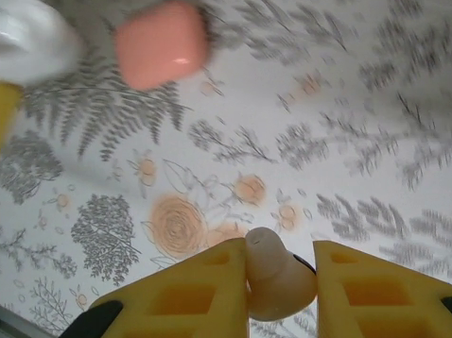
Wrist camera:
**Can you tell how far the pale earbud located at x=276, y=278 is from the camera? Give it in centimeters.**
8.2 cm

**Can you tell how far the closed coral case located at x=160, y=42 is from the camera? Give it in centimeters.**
21.2 cm

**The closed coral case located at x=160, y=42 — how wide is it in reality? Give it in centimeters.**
5.7 cm

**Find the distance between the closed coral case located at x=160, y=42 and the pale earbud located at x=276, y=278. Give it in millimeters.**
166 mm

